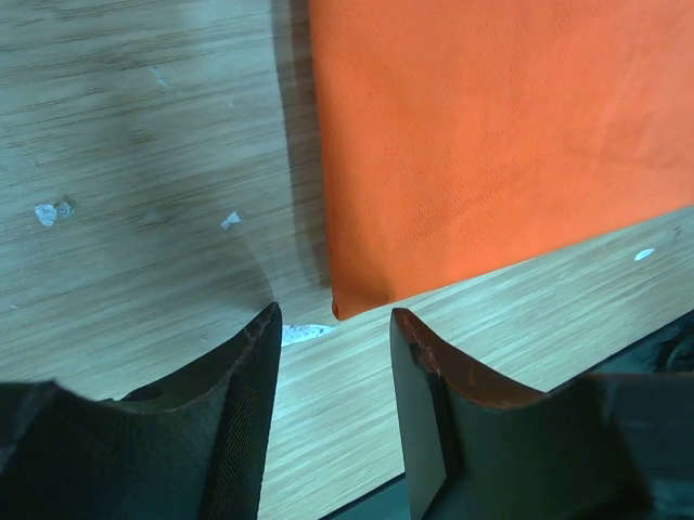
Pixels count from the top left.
1. How far in front of the end effector tip, along its axis, is the orange cloth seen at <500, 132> (cm)?
4.9
2. If I'm looking through this camera, how far away is the small white scrap seen at <293, 333> (cm)?
16.3
3. How far across, left or right, is the orange cloth from the jaws (cm)? Positive means right.
5.7
